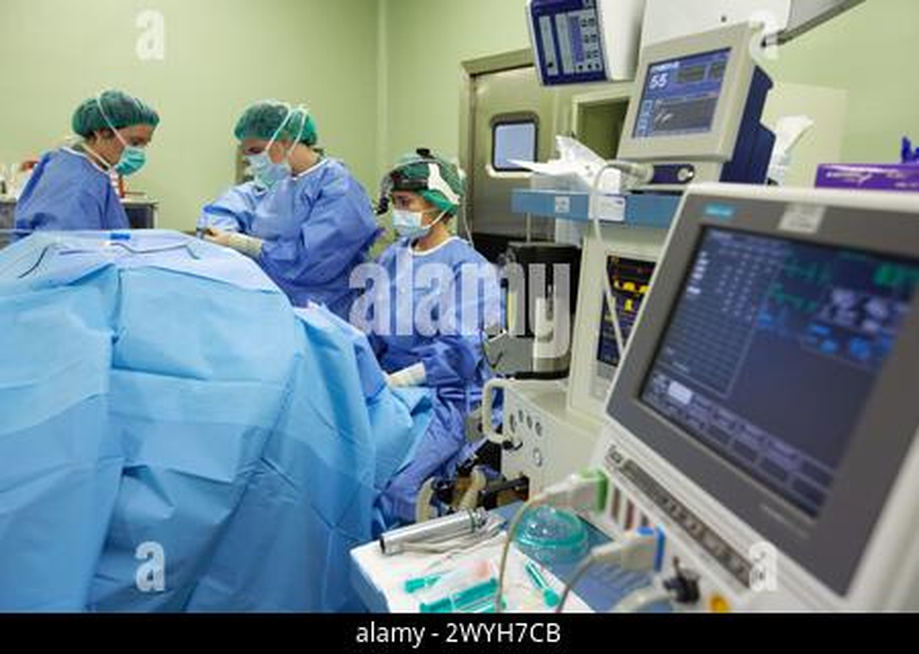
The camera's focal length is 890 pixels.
Query: So how far away from us is the surgical team member near (431, 317) in this picture in feet? Roughly is fine.
Result: That's 8 ft.
